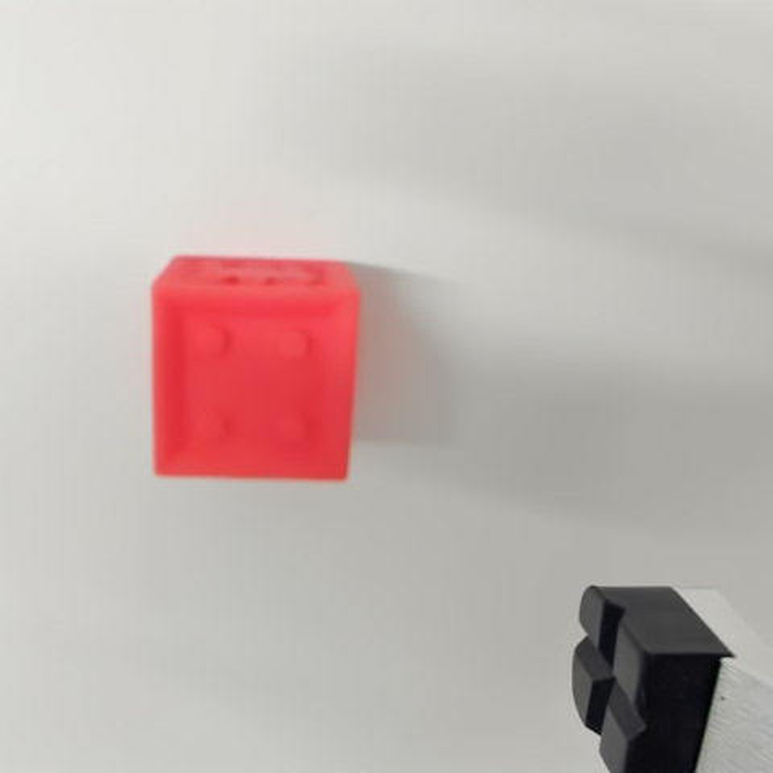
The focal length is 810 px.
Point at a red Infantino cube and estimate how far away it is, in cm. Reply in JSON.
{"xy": [255, 337], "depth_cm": 21.2}
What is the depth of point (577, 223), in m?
0.25
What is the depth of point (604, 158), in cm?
24.6
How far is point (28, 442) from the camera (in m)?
0.27
